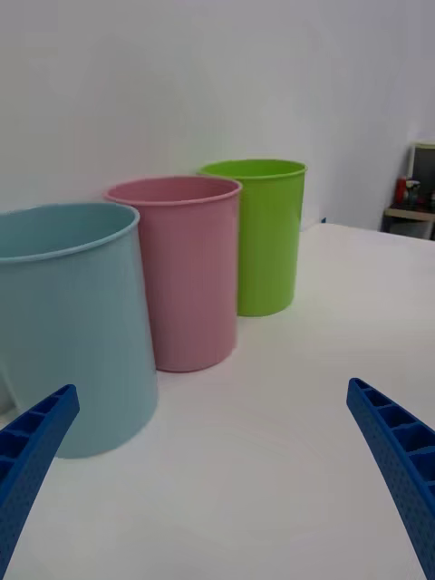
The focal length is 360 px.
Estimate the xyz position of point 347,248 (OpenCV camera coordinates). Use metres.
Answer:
(0.308, -0.101, 0.834)

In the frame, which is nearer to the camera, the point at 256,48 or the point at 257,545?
the point at 257,545

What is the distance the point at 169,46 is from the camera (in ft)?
1.504

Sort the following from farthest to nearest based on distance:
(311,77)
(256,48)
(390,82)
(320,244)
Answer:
(390,82) → (320,244) → (311,77) → (256,48)

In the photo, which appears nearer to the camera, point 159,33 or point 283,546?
point 283,546

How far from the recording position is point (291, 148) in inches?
30.04

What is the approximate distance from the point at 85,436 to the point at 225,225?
0.863 ft

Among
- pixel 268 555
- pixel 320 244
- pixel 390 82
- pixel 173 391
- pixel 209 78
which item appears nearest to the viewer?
pixel 268 555

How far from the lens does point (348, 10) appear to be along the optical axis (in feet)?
2.569

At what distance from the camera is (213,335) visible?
18.07 inches

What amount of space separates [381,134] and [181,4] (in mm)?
955

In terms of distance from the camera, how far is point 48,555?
28.2cm

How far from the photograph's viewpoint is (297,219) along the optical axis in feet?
1.779

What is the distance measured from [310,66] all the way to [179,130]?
0.403m

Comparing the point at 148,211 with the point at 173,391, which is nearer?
the point at 148,211

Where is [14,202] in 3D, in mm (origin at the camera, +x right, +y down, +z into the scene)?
(-211, -94, 370)

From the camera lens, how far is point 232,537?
0.941 feet

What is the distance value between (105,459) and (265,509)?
166mm

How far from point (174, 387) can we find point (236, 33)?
1.754 ft

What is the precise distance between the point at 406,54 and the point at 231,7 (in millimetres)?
936

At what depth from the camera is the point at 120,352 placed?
33.3 cm

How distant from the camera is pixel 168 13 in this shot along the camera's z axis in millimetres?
443

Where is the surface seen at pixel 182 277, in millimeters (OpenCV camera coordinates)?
(-38, -16, 405)
